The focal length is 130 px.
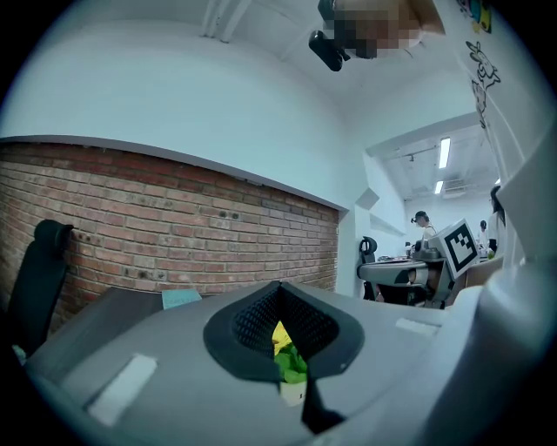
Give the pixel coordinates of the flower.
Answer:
(290, 361)

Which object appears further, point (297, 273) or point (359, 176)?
point (359, 176)

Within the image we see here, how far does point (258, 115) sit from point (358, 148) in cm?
109.4

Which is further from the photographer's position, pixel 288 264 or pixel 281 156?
pixel 288 264

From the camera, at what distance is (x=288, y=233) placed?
0.928 m

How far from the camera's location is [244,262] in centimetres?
73.1

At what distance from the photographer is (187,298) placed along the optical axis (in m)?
0.449

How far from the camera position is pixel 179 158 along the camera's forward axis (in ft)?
1.663

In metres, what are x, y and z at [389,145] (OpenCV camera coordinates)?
(1.165, -0.786, 1.047)

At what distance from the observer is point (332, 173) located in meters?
1.081

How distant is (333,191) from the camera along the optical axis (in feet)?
3.511

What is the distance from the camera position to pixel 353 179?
3.900 feet

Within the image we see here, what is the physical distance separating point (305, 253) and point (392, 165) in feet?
10.653

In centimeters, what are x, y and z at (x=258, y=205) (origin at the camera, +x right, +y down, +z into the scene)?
(-13.7, -9.2, 81.4)

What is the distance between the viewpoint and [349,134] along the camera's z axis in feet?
4.425

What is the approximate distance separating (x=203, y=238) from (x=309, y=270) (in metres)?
0.812

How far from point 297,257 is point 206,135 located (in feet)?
3.115

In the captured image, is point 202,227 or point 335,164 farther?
point 335,164
